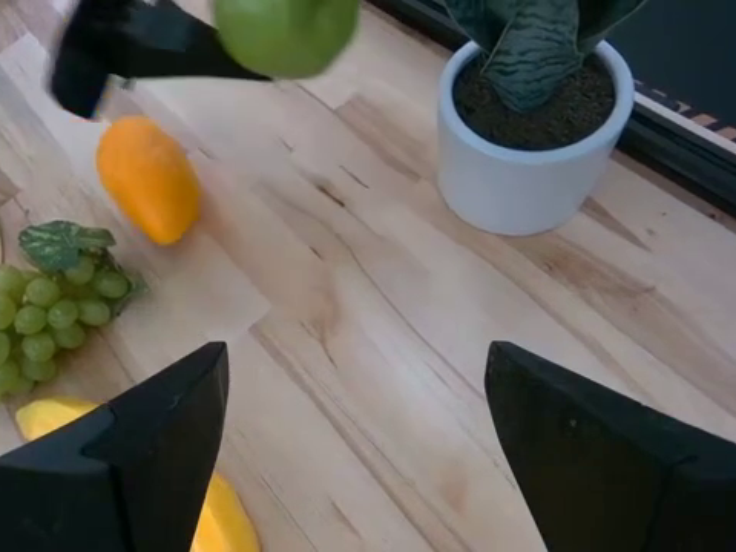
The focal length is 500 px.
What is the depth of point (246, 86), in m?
0.401
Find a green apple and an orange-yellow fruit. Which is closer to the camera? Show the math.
Green apple: pixel (285, 37), depth ≈ 19.5 cm
Orange-yellow fruit: pixel (146, 170), depth ≈ 31.6 cm
Comparison: 19.5 < 31.6
Closer to the camera: green apple
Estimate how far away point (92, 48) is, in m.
0.225
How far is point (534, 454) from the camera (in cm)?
8.6
